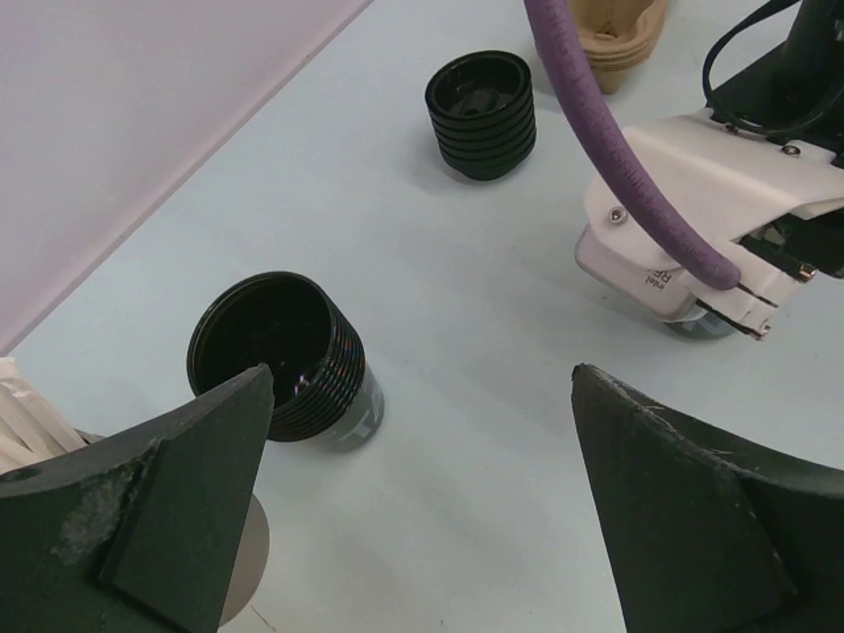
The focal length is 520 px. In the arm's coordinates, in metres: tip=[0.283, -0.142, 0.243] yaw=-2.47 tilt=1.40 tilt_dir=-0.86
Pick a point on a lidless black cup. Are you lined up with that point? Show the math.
Lidless black cup: pixel (277, 319)
Spot straight below the gripper: (505, 511)
Gap right in the image ≈ -0.124 m
Gap up in the image ≈ 0.104 m
Image right, in the arm's axes = (cos(yaw), sin(yaw)) = (cos(-2.47), sin(-2.47)) = (-0.783, -0.622)
Image up, in the arm's axes = (-sin(yaw), cos(yaw)) = (0.622, -0.783)
Move = gap right × image right + gap up × image up = -0.124 × (-0.783, -0.622) + 0.104 × (0.622, -0.783) = (0.162, -0.004) m
New position = tip + move = (0.283, -0.142) + (0.162, -0.004) = (0.445, -0.146) m
Length of the move = √(0.162² + (-0.004)²) = 0.162 m
Lined up (within 0.02 m)? 0.162 ≥ 0.02, so no
